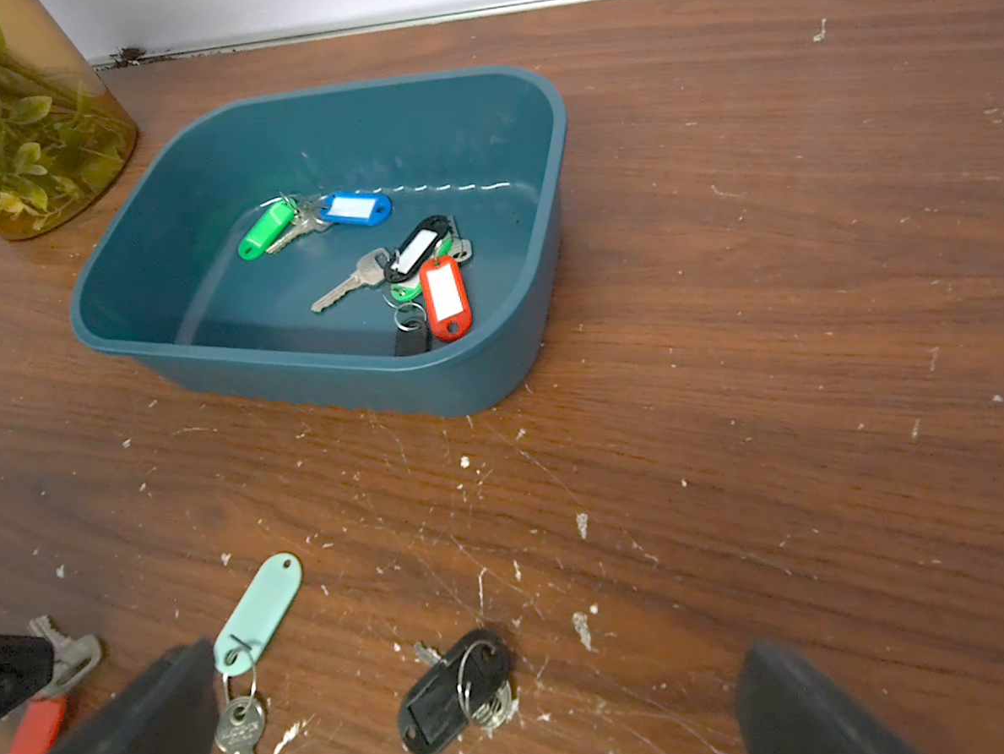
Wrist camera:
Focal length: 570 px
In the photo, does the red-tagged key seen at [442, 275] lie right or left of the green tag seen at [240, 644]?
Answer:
right
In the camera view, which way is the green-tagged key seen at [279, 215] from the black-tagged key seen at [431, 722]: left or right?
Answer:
left
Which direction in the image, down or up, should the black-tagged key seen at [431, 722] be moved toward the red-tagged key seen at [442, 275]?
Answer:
up
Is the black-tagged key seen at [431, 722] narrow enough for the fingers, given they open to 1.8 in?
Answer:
Yes
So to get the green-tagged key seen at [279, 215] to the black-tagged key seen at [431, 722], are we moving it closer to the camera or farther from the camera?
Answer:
closer
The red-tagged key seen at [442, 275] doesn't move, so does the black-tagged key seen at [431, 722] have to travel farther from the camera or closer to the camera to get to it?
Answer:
farther
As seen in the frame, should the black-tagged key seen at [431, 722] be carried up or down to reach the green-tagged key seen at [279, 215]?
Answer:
up
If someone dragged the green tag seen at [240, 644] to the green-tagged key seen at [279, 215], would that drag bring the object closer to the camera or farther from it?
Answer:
farther
